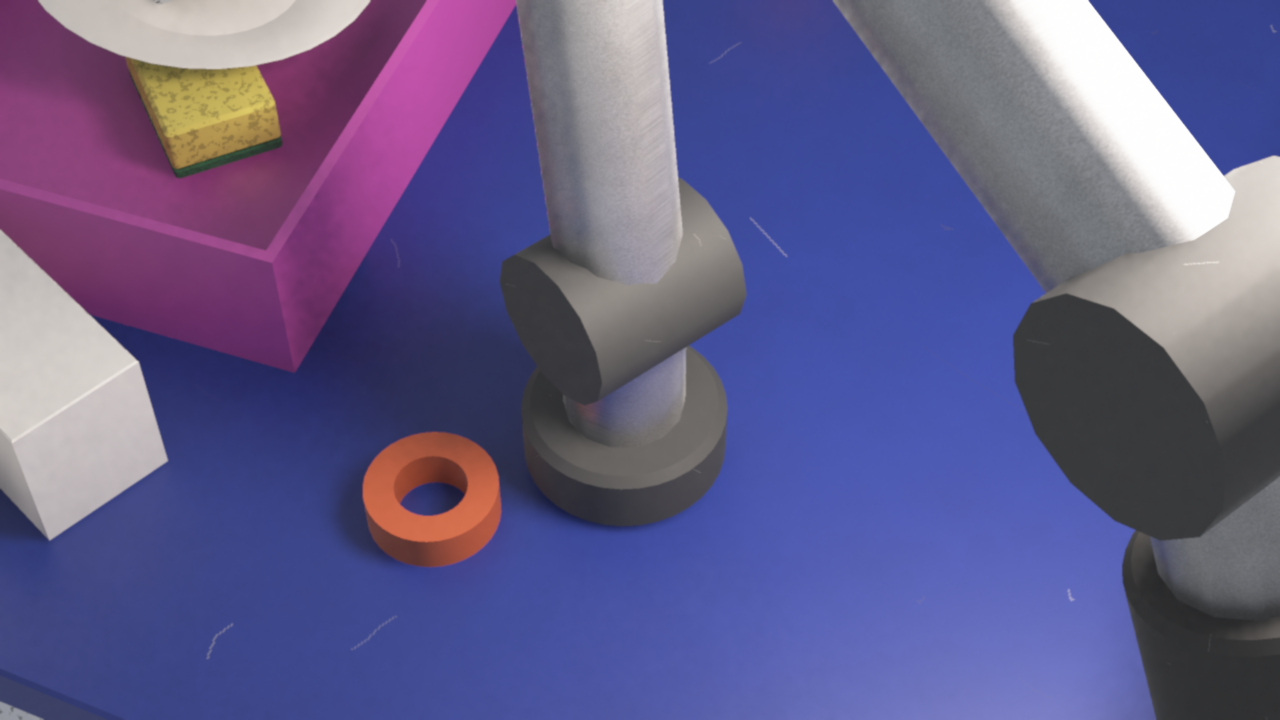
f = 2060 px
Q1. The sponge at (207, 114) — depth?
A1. 101.5 cm

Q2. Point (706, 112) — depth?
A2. 106.5 cm

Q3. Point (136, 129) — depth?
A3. 105.4 cm

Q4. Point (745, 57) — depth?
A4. 109.2 cm

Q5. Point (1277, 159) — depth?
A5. 51.6 cm

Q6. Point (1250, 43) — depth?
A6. 109.8 cm

